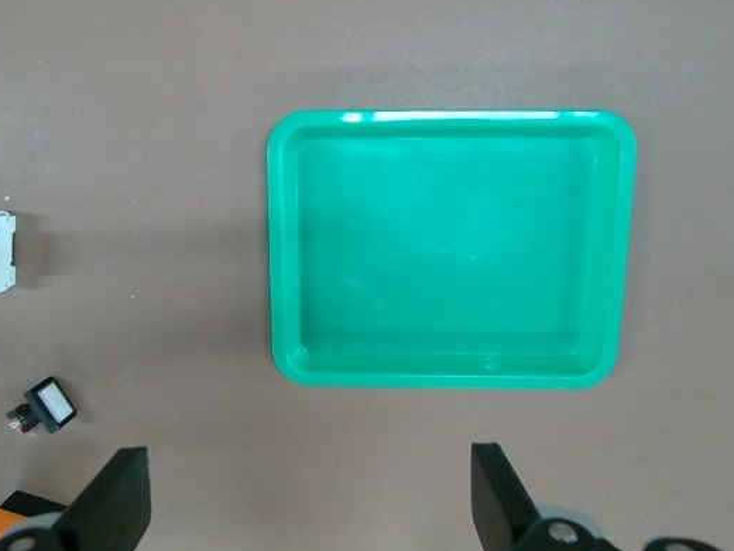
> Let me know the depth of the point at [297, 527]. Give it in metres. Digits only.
0.610
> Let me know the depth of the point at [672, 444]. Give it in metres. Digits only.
0.583
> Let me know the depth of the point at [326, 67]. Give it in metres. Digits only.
0.500
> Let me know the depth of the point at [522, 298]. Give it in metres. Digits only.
0.549
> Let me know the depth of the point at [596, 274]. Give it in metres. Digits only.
0.533
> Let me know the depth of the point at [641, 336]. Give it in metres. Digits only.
0.557
